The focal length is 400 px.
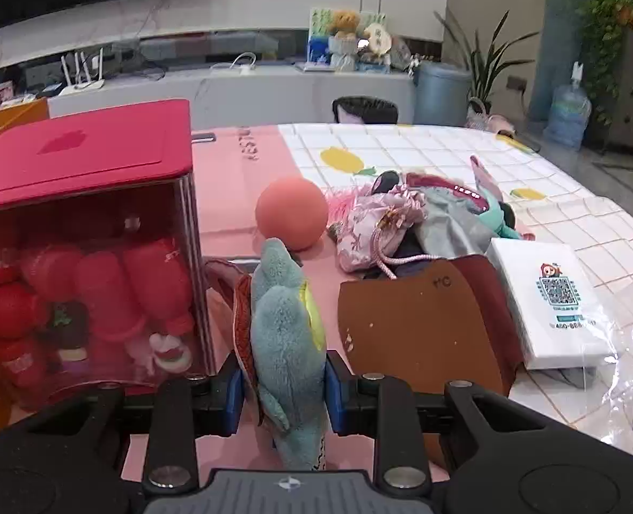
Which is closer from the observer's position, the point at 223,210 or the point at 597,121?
the point at 223,210

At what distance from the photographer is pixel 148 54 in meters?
1.538

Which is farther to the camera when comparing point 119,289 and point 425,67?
point 425,67

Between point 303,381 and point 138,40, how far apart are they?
1873 millimetres

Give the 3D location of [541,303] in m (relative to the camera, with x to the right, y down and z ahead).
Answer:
(0.135, 0.027, 0.212)

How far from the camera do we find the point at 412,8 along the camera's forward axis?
171.7 centimetres

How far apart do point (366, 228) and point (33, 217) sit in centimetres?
19.3

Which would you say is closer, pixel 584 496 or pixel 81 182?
pixel 584 496

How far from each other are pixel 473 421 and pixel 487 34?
94.38 inches

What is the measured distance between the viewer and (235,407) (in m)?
0.100

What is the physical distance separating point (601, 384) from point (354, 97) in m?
1.461

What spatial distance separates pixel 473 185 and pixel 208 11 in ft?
5.271

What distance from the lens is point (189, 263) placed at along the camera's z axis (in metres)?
0.149

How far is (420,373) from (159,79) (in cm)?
162.8

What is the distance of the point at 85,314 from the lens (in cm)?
14.6

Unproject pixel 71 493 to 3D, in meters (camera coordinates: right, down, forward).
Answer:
(-0.039, 0.038, 0.047)

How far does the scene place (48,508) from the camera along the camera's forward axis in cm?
4.2

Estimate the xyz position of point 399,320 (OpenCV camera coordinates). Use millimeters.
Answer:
(48, 36, 223)

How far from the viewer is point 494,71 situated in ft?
5.929

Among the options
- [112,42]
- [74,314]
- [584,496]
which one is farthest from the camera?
[112,42]

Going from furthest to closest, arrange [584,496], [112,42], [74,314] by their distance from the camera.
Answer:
[112,42], [74,314], [584,496]

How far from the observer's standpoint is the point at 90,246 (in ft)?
0.440

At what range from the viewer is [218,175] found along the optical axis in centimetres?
39.2
